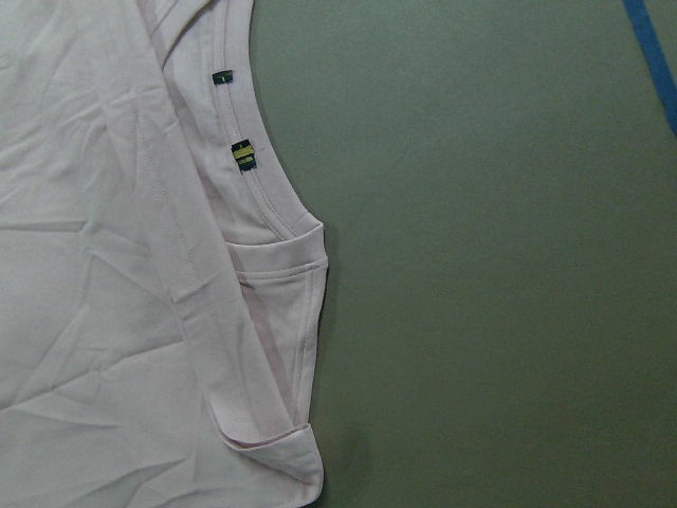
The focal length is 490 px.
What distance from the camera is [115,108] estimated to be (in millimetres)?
307

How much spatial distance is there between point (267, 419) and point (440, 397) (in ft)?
0.33

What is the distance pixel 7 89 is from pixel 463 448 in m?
0.36

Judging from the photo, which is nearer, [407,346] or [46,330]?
[407,346]

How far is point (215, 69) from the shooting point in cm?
29.8

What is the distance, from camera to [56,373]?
307mm

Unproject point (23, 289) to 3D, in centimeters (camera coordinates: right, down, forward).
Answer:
(-20.3, 2.4, 31.3)

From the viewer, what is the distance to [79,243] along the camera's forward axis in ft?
1.01

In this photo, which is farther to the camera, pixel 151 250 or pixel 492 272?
pixel 151 250

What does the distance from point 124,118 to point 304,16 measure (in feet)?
0.42

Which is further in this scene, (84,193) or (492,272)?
(84,193)

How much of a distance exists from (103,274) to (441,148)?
0.22 meters

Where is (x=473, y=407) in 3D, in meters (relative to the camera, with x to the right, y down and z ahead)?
(0.073, 0.086, 0.269)

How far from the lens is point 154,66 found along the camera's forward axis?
0.30 metres

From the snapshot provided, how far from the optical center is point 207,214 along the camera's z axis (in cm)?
29.3

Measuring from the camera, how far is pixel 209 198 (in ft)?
0.98

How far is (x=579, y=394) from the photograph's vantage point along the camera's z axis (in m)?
0.26

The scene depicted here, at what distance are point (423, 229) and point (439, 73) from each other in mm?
89

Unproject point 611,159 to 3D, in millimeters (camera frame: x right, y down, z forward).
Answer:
(146, -50, 263)

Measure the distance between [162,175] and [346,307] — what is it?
138mm

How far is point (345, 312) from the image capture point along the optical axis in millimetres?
282
